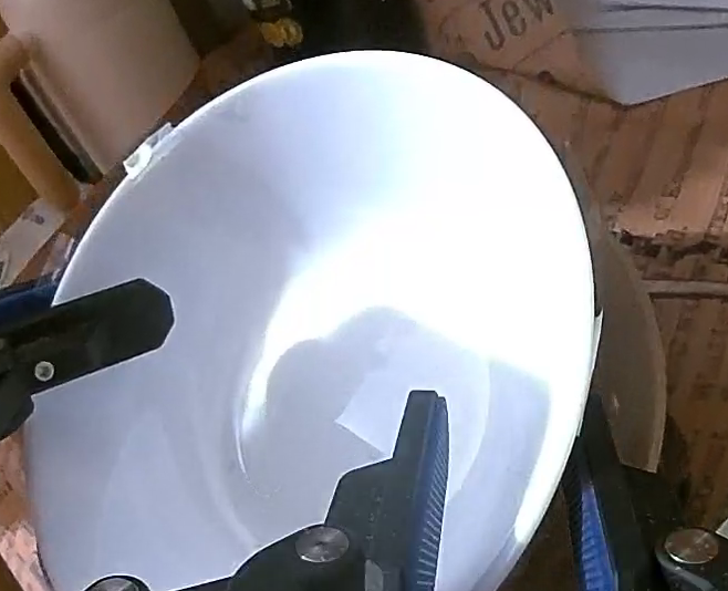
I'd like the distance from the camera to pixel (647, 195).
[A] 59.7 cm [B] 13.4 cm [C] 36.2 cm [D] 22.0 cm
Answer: [D] 22.0 cm
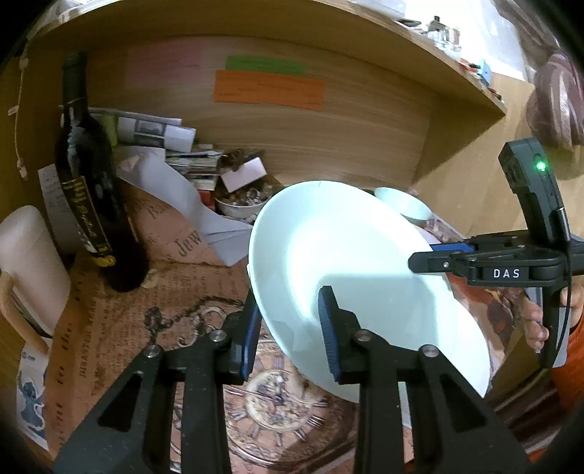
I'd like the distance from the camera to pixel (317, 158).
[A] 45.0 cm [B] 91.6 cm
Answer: [A] 45.0 cm
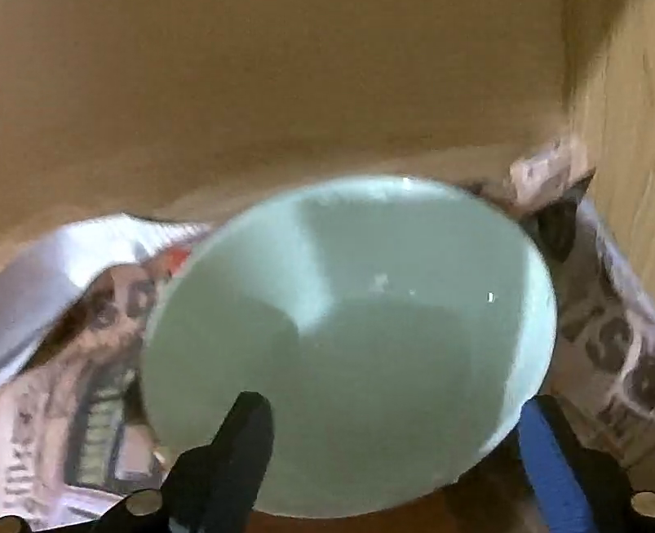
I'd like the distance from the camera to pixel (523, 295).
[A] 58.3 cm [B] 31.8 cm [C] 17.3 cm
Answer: [C] 17.3 cm
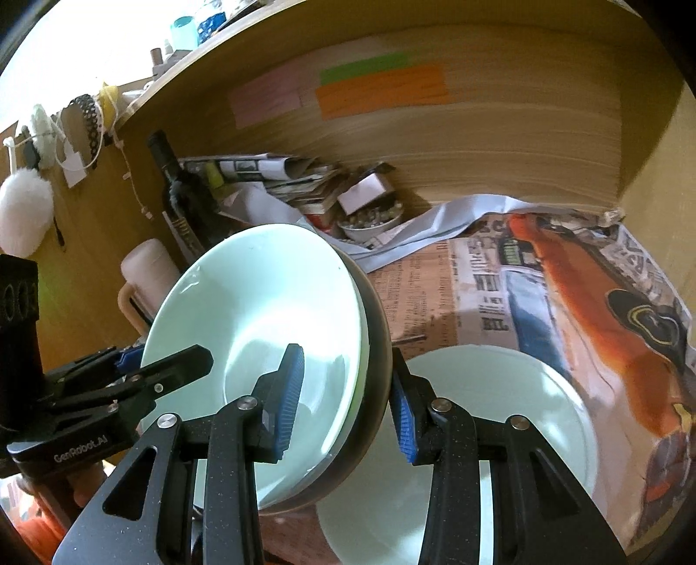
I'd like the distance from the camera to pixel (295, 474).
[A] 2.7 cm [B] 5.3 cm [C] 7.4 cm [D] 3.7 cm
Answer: [C] 7.4 cm
